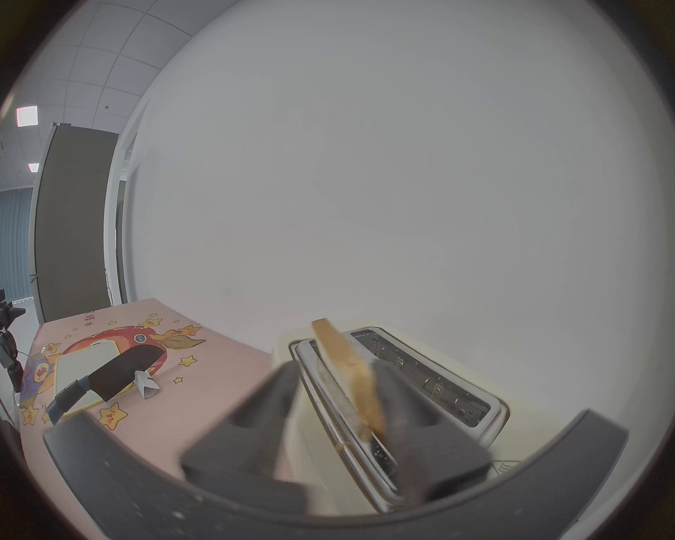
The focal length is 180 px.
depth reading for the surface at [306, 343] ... 15 cm
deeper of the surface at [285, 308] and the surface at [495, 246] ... the surface at [285, 308]
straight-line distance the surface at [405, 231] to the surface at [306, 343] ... 20 cm
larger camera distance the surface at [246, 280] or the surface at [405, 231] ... the surface at [246, 280]
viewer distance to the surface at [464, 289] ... 23 cm
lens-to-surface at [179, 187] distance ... 46 cm
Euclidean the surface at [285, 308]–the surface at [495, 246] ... 37 cm
